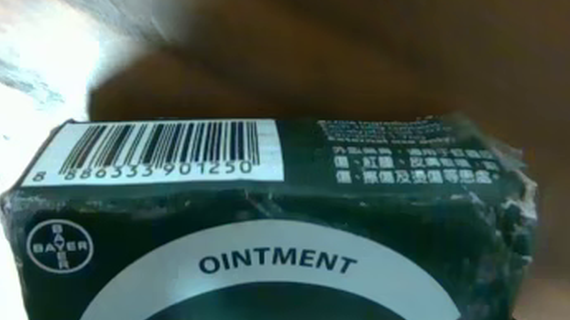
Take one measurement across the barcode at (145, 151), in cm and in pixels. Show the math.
Physical span ≈ 3.1 cm
Endpoints: (41, 154), (279, 149)
Apparent span = √((279 - 41)² + (154 - 149)²) = 238 px
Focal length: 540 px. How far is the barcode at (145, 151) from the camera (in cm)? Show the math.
Depth = focal length · physical span / apparent span = 540 · 3.1 / 238 = 7.0 cm
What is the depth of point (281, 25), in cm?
7.9
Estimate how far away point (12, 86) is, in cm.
8.5
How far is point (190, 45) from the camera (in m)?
0.081
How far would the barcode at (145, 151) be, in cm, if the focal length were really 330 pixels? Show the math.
Depth = focal length · physical span / apparent span = 330 · 3.1 / 238 = 4.3 cm
